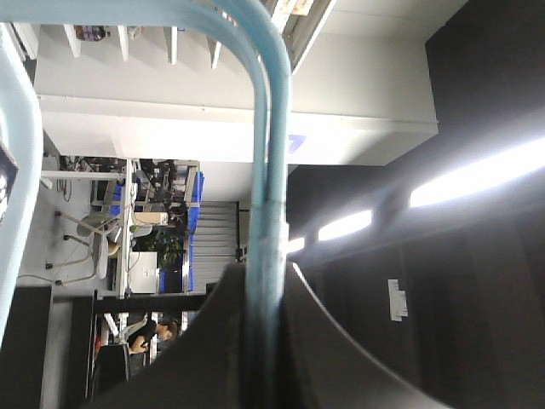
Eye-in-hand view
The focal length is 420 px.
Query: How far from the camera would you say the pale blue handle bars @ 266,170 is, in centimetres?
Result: Approximately 10.2 centimetres
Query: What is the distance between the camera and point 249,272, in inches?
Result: Approximately 4.1 inches
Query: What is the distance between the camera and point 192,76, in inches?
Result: Approximately 127.2 inches
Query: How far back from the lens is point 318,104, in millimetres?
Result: Approximately 3423 millimetres
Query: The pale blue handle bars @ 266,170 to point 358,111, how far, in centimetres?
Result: Approximately 353.7 centimetres
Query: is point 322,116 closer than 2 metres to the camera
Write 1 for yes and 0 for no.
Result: 0
